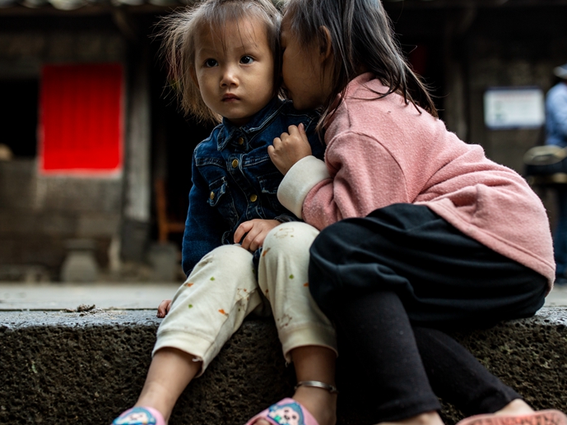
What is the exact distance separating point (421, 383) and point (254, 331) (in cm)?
45

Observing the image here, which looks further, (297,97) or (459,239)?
(297,97)

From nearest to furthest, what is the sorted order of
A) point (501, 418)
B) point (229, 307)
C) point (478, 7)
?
point (501, 418) → point (229, 307) → point (478, 7)

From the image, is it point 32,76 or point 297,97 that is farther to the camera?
point 32,76

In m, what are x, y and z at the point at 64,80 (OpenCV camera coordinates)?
(-2.28, -1.38, 6.15)

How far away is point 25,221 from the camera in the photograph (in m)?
6.05

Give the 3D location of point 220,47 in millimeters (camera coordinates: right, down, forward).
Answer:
(-166, -436, 1541)

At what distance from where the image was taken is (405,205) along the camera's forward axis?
124cm

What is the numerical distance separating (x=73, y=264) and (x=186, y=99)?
4.53m

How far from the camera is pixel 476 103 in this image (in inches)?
237

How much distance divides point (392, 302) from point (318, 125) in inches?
18.5

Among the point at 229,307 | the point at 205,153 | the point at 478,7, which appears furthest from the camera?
the point at 478,7

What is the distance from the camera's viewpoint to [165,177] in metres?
7.80

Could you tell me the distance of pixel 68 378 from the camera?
146 cm

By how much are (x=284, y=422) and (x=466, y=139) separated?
532cm

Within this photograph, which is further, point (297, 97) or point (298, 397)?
point (297, 97)

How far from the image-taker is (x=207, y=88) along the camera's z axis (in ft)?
5.15

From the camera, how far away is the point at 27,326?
58.1 inches

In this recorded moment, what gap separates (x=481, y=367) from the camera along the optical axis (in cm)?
121

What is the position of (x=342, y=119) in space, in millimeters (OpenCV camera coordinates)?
(136, -213, 1339)

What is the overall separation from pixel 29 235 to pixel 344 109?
5.45 meters

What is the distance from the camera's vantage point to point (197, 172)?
173 centimetres

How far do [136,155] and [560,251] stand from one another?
13.8 ft
